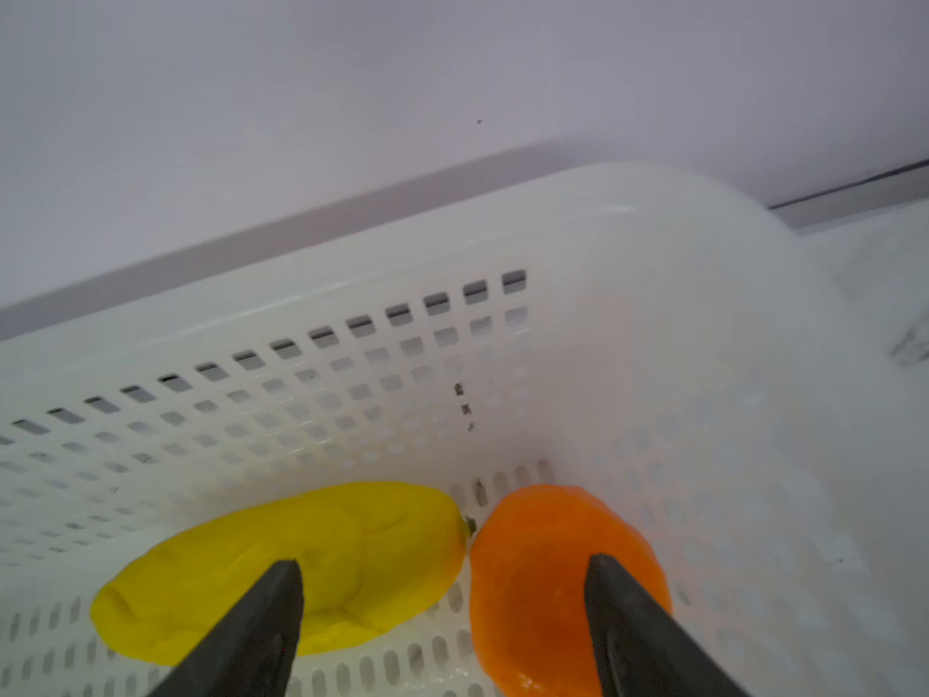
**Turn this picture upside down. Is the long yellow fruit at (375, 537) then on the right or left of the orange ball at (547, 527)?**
right

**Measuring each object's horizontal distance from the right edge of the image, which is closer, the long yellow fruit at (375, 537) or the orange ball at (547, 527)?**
the orange ball

